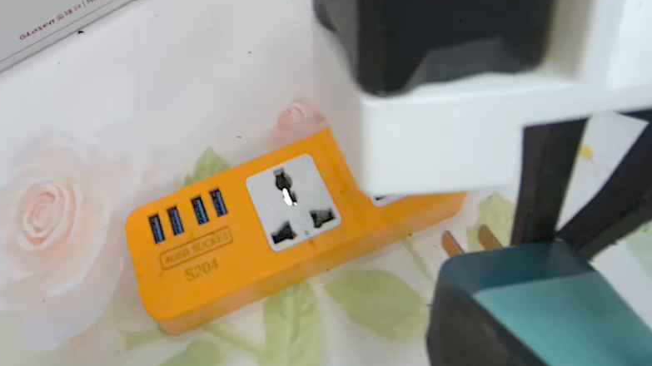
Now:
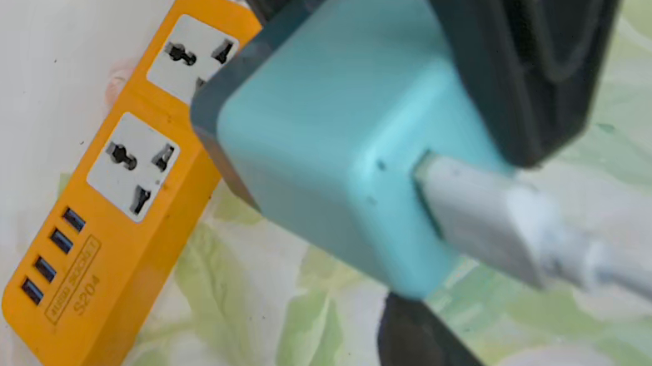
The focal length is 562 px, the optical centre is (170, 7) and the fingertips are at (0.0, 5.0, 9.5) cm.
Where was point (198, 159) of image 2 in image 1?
[349, 241]
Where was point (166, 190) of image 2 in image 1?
[311, 245]
